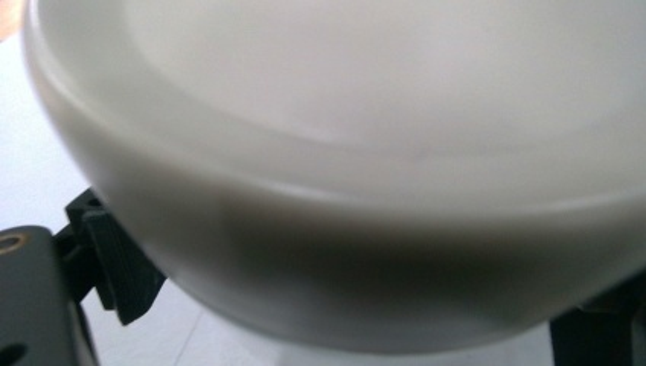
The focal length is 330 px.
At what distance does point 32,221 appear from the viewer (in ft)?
0.700

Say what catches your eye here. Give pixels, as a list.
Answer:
- container (343,153)

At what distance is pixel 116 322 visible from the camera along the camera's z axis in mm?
184

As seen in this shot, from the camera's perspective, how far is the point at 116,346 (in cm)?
17.7

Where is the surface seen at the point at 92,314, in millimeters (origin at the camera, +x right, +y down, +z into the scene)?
(-130, 74, 185)

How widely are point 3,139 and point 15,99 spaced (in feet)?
0.148

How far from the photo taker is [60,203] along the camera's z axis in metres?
0.222

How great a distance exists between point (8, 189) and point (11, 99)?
96 mm

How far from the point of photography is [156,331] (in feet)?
0.599

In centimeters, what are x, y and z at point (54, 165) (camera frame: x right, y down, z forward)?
(-19.6, -1.3, 23.9)

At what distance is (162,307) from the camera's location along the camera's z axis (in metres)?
0.190

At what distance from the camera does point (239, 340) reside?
183 mm

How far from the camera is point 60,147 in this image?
0.249 meters
